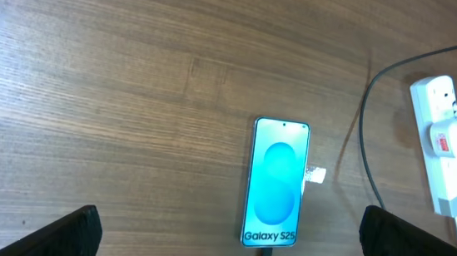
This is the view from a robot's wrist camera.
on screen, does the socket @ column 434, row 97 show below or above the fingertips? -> Above.
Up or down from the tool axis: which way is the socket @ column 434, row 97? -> Down.
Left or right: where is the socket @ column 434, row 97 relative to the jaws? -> Right.
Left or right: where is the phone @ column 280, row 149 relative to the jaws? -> Right.
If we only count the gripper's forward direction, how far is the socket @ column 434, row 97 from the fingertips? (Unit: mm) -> ~277 millimetres.
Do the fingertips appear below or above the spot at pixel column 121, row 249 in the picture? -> Above.
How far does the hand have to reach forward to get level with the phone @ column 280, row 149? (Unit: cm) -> ~19.5 centimetres.
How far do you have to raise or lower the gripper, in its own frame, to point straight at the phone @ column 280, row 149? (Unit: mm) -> Down by 89 millimetres.
